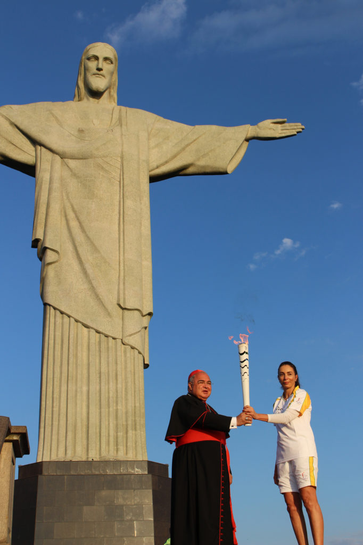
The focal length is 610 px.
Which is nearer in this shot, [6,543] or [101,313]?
[6,543]

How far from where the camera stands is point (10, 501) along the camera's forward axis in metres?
6.52

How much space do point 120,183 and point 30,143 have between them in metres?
1.55

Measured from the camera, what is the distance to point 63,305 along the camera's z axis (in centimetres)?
815

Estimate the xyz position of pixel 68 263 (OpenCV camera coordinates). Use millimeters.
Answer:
(-1535, -127, 8383)

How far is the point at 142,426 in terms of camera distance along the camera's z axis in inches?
311

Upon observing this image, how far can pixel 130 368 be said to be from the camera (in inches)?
317

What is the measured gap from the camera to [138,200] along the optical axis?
29.3ft

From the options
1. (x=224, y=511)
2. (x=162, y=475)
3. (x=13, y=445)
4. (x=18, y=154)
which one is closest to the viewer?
(x=224, y=511)

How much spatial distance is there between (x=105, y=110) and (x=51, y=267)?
2.69 metres

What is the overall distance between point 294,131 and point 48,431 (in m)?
5.72

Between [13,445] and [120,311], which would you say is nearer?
[13,445]

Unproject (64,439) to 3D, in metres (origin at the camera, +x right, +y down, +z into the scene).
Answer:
(-1.45, 2.07, 7.59)

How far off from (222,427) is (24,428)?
7.28ft

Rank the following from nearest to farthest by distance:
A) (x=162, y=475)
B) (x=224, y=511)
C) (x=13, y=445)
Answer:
(x=224, y=511)
(x=13, y=445)
(x=162, y=475)

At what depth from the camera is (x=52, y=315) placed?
8172mm

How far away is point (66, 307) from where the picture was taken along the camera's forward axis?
8.14m

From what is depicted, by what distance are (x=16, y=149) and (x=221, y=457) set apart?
18.6ft

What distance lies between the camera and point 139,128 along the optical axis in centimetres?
935

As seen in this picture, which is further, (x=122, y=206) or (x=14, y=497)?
(x=122, y=206)

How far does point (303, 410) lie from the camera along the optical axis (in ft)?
20.0

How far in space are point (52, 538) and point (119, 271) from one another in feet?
11.2

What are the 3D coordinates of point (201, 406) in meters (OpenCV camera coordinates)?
(0.19, 1.26, 5.75)
